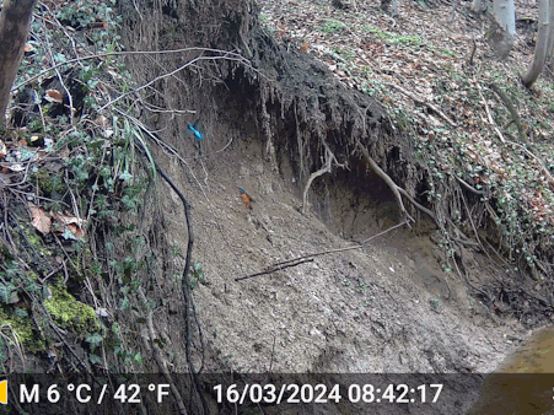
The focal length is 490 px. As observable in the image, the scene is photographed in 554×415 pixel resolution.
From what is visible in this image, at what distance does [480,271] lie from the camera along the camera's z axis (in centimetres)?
726

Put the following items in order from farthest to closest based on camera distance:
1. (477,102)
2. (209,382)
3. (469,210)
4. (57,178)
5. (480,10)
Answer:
(480,10), (477,102), (469,210), (209,382), (57,178)

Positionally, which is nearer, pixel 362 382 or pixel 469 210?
pixel 362 382

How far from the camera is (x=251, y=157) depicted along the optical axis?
256 inches

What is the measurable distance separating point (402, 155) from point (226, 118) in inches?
98.8

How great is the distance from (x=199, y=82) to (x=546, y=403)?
17.3 ft

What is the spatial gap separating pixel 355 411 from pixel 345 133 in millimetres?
3573

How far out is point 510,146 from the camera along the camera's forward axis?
8496 millimetres

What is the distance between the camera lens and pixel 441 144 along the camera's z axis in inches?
291

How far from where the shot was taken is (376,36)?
9816 millimetres

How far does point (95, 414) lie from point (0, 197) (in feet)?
4.44

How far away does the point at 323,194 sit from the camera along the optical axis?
7.01 m

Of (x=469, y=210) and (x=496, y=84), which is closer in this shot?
(x=469, y=210)

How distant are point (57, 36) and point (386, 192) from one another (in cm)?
476

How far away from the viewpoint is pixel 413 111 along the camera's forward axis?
753cm

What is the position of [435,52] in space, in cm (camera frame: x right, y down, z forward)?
(321, -314, 981)

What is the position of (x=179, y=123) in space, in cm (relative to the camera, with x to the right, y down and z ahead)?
(-114, -99, 585)

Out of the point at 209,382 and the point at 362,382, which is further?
the point at 362,382

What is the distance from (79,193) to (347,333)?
11.1 feet

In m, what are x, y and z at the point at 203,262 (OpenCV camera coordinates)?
(-0.74, 0.55, 4.98)

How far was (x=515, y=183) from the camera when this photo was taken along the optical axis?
766 cm

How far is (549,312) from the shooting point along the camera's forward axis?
720cm

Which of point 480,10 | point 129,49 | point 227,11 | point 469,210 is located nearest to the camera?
point 129,49
